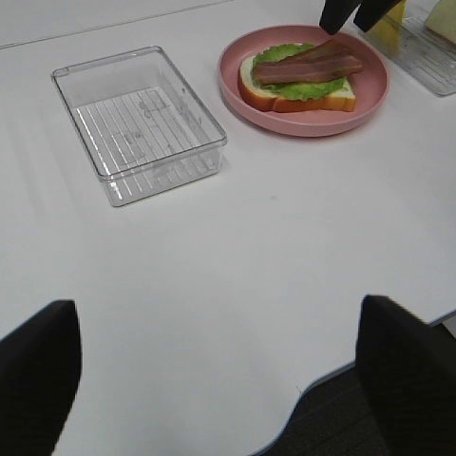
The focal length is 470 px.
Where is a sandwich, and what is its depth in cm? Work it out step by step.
Position in the image: (292, 76)
Edge pixels: (238, 77), (348, 75)
Size in the image = sqrt((348 - 238)^2 + (77 - 75)^2) = 110 px
Real size ≈ 13.2 cm
Distance = focal length * real size / size in the image = 470 * 13.2 / 110 = 56.4 cm
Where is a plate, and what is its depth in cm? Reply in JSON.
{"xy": [370, 83], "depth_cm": 58.8}
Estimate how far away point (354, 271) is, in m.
0.425
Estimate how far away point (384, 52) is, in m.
0.658
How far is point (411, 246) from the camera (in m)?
0.444
